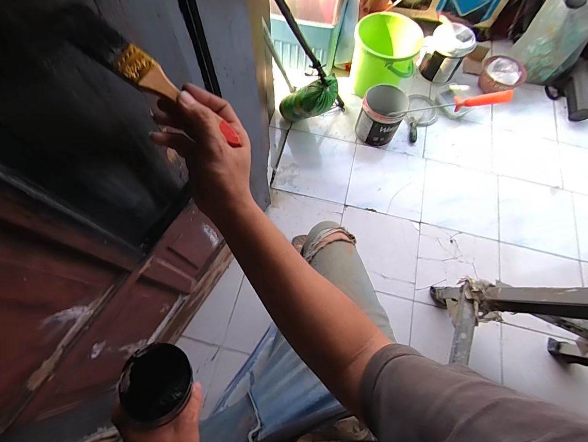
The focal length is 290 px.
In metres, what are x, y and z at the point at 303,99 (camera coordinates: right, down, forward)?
(0.032, -0.435, 1.031)

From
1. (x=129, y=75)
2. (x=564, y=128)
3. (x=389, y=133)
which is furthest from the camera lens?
(x=564, y=128)

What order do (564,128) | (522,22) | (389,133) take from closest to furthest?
(389,133) → (564,128) → (522,22)

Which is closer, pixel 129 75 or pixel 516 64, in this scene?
pixel 129 75

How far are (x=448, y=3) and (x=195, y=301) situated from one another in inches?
74.03

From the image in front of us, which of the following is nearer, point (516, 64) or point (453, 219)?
point (453, 219)

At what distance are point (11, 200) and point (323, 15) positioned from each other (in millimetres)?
1366

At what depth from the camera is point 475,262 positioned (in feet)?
3.44

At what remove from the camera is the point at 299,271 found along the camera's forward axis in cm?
29.9

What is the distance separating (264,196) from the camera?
0.97 metres

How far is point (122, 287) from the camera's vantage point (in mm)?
514

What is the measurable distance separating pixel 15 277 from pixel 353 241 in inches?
19.67

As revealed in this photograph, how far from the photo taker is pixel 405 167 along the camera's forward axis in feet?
3.89

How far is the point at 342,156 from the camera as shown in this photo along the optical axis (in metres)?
1.22

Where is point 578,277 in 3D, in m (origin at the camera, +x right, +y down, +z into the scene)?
(1.055, 0.207, 1.061)

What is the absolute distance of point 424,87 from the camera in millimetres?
1429

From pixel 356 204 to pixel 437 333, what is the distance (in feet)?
1.70

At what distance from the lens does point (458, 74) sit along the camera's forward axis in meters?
1.50

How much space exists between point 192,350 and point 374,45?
5.101 ft

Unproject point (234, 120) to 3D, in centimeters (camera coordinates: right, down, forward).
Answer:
(-6.3, -10.6, 30.1)

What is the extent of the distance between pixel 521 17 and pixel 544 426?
6.553ft

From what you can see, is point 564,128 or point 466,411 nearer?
point 466,411

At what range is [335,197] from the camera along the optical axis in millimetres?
1132
